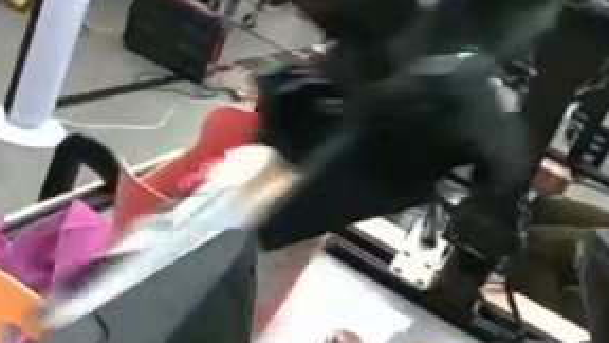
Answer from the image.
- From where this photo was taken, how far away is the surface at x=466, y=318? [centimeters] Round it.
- 80 centimeters
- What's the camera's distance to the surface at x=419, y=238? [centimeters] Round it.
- 92 centimeters
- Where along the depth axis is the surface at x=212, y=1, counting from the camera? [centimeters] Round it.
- 401 centimeters
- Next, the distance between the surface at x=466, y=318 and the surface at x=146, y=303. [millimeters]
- 766 millimeters
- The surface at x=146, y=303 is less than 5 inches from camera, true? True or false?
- true
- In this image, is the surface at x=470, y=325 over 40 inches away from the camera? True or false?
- false
